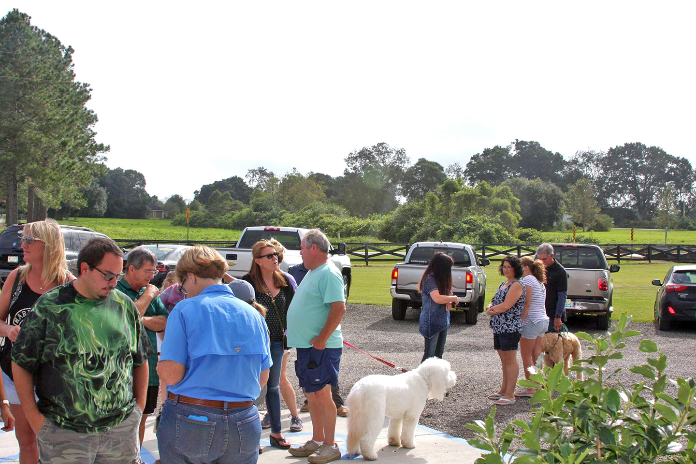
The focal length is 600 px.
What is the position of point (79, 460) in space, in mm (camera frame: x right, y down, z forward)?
(-1229, 1050, 2740)

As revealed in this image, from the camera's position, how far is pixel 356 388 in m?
4.61

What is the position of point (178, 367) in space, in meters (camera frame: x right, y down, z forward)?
(-0.81, 0.65, 2.86)

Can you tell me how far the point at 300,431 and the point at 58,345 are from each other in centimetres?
327

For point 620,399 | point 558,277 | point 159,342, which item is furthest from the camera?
point 558,277

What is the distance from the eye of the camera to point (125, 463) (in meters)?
2.92

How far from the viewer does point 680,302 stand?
12258 mm

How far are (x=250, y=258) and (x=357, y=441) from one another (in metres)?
8.37

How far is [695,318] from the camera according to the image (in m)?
12.1

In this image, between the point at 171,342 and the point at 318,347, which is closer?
the point at 171,342

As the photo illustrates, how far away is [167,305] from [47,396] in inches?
88.1

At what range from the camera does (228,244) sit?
33500 mm

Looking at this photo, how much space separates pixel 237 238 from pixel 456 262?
127 feet

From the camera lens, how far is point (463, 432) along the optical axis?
5.62 meters

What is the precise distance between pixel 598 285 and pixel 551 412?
11105 mm

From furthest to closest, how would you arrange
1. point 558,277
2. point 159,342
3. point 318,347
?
1. point 558,277
2. point 159,342
3. point 318,347

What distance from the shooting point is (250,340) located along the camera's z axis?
2957 mm

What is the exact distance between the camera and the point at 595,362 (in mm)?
2480

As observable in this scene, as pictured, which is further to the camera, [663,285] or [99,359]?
[663,285]

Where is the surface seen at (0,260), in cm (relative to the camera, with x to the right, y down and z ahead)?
(-895, 74, 1538)

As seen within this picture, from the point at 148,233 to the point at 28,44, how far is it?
74.8 ft

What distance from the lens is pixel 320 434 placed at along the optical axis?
4.78 m

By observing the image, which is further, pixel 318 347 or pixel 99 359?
pixel 318 347
